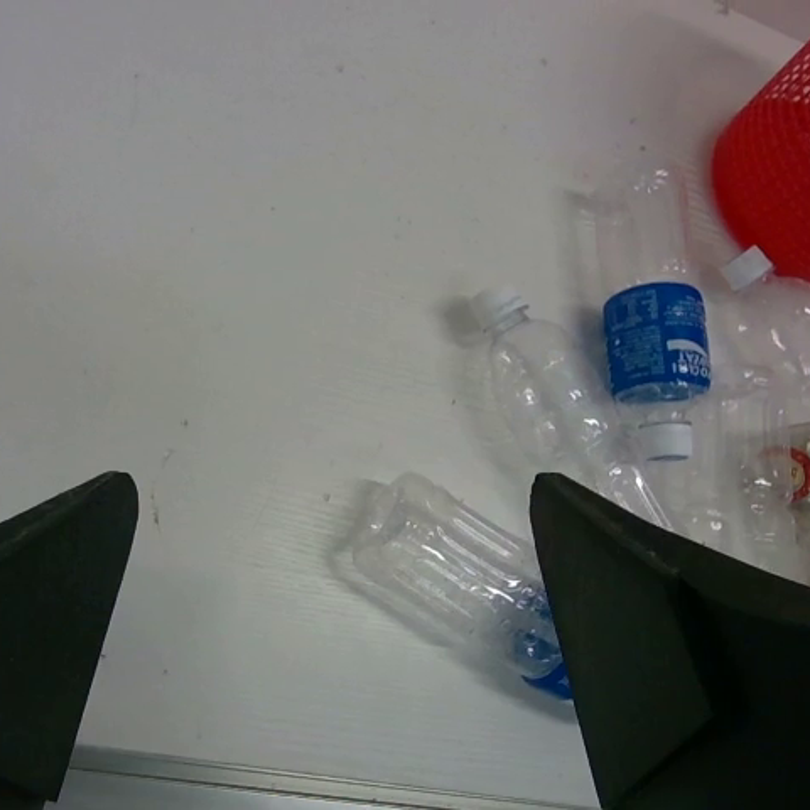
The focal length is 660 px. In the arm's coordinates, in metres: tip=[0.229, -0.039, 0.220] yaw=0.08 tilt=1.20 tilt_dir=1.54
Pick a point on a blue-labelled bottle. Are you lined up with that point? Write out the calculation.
Blue-labelled bottle: pixel (653, 307)
Where the gripper would land, going straight down: (229, 561)
Offset right in the image: about 0.261 m
Offset up in the image: about 0.166 m
Image right, in the arm's axes = (cos(yaw), sin(yaw)) = (cos(0.08), sin(0.08)) = (0.997, 0.080)
Image up, in the arm's axes = (-sin(yaw), cos(yaw)) = (-0.080, 0.997)
Move = offset right * image right + offset up * image up = 0.261 * (0.997, 0.080) + 0.166 * (-0.080, 0.997) = (0.247, 0.186) m
Target = tip + move = (0.229, -0.039) + (0.247, 0.186) = (0.476, 0.147) m
Length of the move = sqrt(0.247^2 + 0.186^2) = 0.309 m
Lined up (within 0.02 m)? 0.309 >= 0.02, so no
